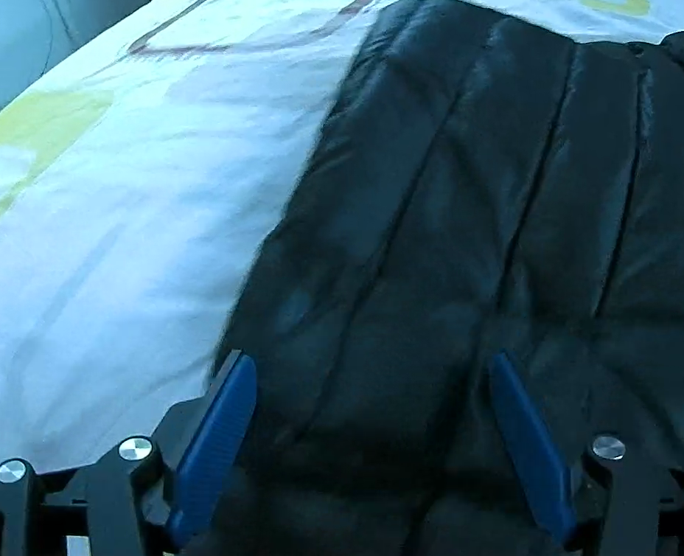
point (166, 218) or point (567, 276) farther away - Point (166, 218)
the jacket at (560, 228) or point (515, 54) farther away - Point (515, 54)
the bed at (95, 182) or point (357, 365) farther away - The bed at (95, 182)
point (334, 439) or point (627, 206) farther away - Point (627, 206)
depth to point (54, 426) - 15.2 cm
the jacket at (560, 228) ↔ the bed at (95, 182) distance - 24.7 cm
